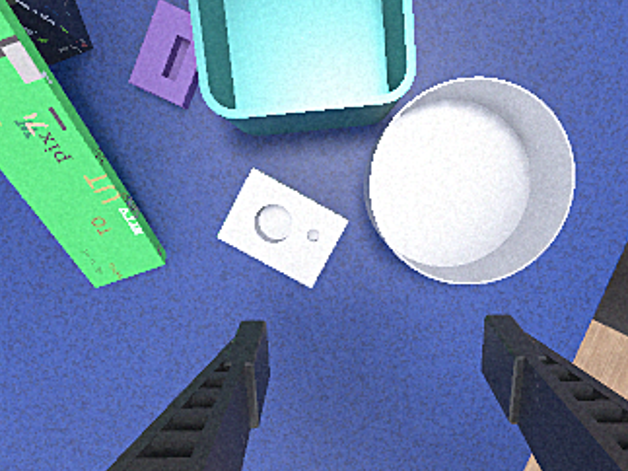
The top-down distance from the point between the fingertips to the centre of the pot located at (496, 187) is 9cm.
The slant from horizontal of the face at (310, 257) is 0 deg.
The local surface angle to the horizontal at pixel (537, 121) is 89 deg.
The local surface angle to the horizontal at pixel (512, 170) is 0 deg.
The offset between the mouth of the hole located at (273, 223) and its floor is 3cm.
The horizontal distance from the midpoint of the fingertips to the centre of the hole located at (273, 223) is 5cm.
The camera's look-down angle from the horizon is 85 deg.
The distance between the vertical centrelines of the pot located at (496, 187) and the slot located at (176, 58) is 22cm.
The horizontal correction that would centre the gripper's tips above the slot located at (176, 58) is 18cm.
